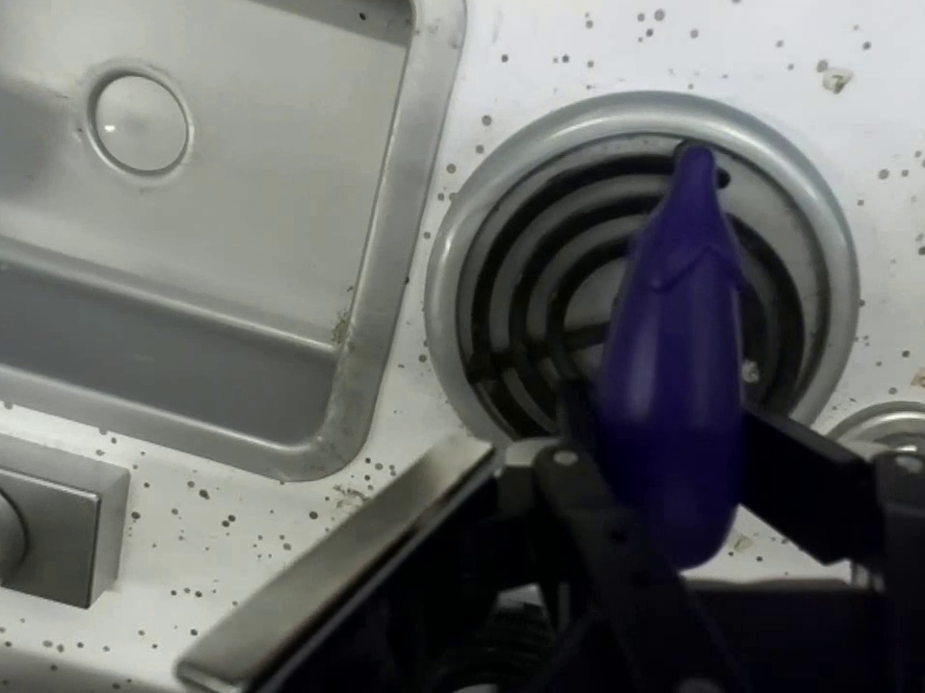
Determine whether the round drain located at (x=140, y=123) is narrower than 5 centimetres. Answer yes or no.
Yes
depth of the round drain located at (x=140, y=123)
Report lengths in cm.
As far as I can tell, the round drain located at (x=140, y=123) is 27.4 centimetres from the camera.
